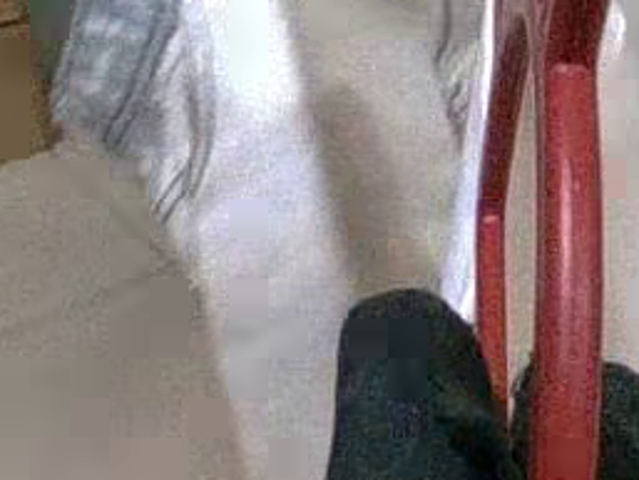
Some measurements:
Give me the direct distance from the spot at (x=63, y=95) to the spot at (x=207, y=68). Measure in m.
0.06 m.
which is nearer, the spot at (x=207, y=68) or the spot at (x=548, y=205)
The spot at (x=548, y=205).
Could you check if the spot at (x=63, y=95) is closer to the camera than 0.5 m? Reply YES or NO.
YES.
